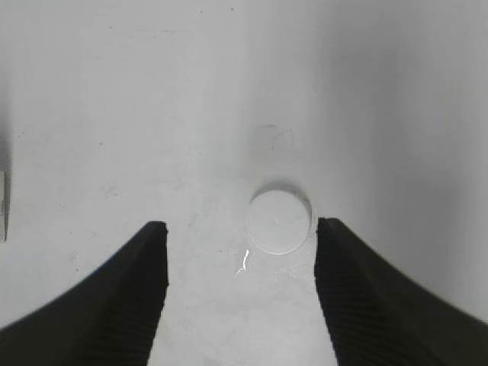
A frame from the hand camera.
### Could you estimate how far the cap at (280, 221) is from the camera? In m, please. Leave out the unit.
0.223

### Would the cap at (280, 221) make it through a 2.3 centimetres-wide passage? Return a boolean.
False

